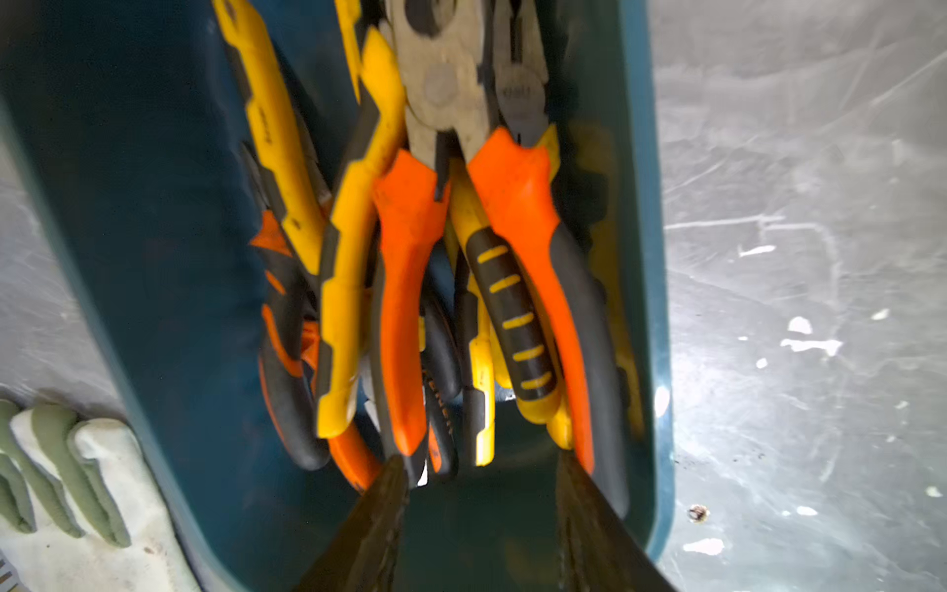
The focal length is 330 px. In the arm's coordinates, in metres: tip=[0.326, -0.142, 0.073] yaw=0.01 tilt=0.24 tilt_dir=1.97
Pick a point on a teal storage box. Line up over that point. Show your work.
Teal storage box: at (123, 114)
Going straight down, the gripper lands at: (485, 395)
Error right in the picture ≈ -0.119 m
Error up in the picture ≈ 0.097 m
Picture right, in the arm's axes = (cos(yaw), sin(yaw)) = (cos(0.01), sin(0.01)) = (1.000, 0.010)
Picture up, in the arm's axes = (-sin(yaw), cos(yaw)) = (-0.010, 1.000)
Move = error right × picture right + error up × picture up = -0.119 × (1.000, 0.010) + 0.097 × (-0.010, 1.000) = (-0.120, 0.096) m
New position = tip + move = (0.326, -0.142) + (-0.120, 0.096) = (0.206, -0.046) m
Length of the move = √((-0.120)² + 0.096²) = 0.154 m
Lined up before moving (within 0.02 m)? 0.154 ≥ 0.02, so no
